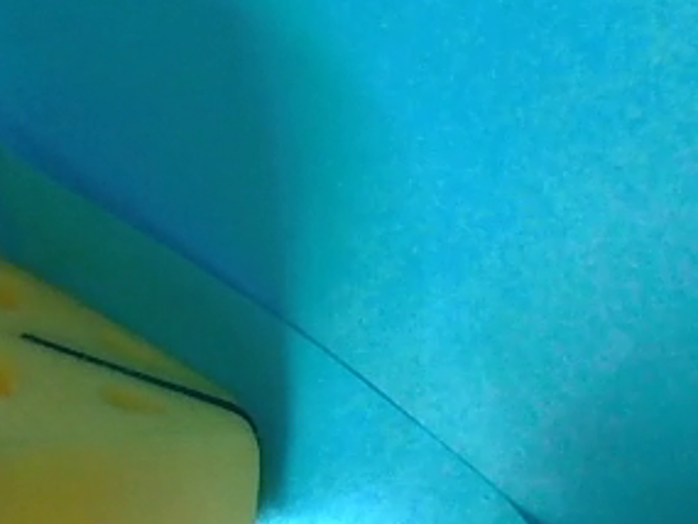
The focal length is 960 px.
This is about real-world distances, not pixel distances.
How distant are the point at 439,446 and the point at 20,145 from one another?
0.050 m

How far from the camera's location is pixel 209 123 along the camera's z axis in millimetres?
91

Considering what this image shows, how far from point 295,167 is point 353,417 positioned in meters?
0.023

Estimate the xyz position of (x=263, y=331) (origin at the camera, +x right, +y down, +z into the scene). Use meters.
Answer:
(-0.008, 0.007, 0.092)

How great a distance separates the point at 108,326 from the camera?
9.8 cm

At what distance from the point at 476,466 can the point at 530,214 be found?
23mm

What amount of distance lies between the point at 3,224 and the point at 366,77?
0.043m

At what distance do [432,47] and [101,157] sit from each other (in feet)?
0.116

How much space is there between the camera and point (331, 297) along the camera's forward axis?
0.288 feet

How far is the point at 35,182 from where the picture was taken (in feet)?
0.331

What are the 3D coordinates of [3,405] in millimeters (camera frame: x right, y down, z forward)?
(-23, 10, 70)

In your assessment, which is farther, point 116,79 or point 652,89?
point 116,79

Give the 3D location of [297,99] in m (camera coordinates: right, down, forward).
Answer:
(-0.004, -0.014, 0.086)

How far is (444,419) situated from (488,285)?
0.043ft

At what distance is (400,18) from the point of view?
3.16 inches

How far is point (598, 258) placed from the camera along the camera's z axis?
0.075 meters

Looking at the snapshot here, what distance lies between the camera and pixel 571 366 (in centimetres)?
7.8

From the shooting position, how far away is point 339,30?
83 millimetres

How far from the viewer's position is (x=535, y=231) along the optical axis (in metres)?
0.078
